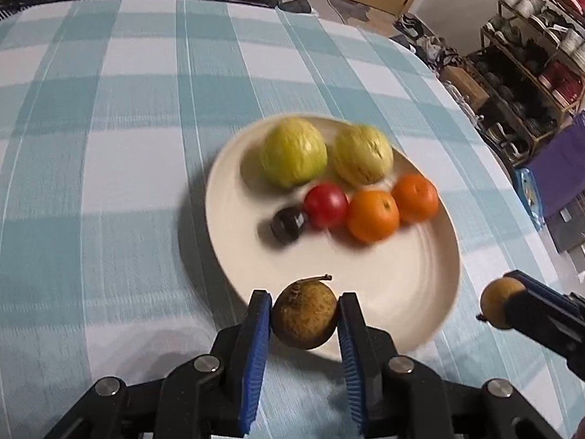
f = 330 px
how far between the cream oval plate at pixel x=404, y=280 and the red fruit at pixel x=326, y=205
Answer: 8.6 centimetres
camera to the cream oval plate distance pls
Answer: 24.1 centimetres
check: width of the red fruit at pixel x=326, y=205 < 7 centimetres? Reply YES or NO.
Answer: YES
